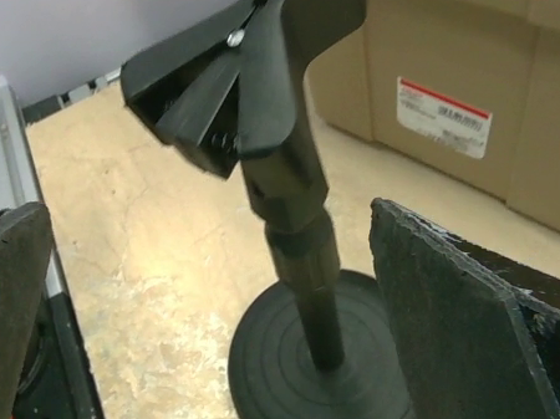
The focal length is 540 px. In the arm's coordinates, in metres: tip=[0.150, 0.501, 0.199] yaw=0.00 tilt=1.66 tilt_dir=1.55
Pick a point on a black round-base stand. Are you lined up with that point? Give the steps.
Black round-base stand: pixel (298, 400)
Where the gripper would land if it went straight down: (203, 243)
Error right in the image ≈ 0.005 m
Error up in the image ≈ 0.025 m, after correcting for the viewing angle (in raw pixels, the point is below the landing spot)
Image right, in the arm's axes = (cos(yaw), sin(yaw)) = (cos(0.00), sin(0.00)) = (1.000, 0.000)
Image up, in the arm's axes = (-sin(yaw), cos(yaw)) = (0.000, 1.000)
Move = error right · image right + error up · image up = 0.005 · (1.000, 0.000) + 0.025 · (0.000, 1.000) = (0.005, 0.025) m
New position = tip + move = (0.150, 0.501) + (0.005, 0.025) = (0.155, 0.526) m
Distance to move = √(0.005² + 0.025²) = 0.025 m
Lined up (within 0.02 m)? 0.025 ≥ 0.02, so no
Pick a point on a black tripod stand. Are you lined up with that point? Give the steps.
Black tripod stand: pixel (213, 83)
Where the gripper would land if it went straight down: (203, 243)
Error right in the image ≈ 0.013 m
Error up in the image ≈ 0.011 m
Image right, in the arm's axes = (cos(yaw), sin(yaw)) = (cos(0.00), sin(0.00)) = (1.000, 0.000)
Image up, in the arm's axes = (-sin(yaw), cos(yaw)) = (0.000, 1.000)
Move = error right · image right + error up · image up = 0.013 · (1.000, 0.000) + 0.011 · (0.000, 1.000) = (0.013, 0.011) m
New position = tip + move = (0.150, 0.501) + (0.013, 0.011) = (0.163, 0.512) m
Distance to move = √(0.013² + 0.011²) = 0.017 m
Lined up (within 0.02 m)? 0.017 < 0.02, so yes
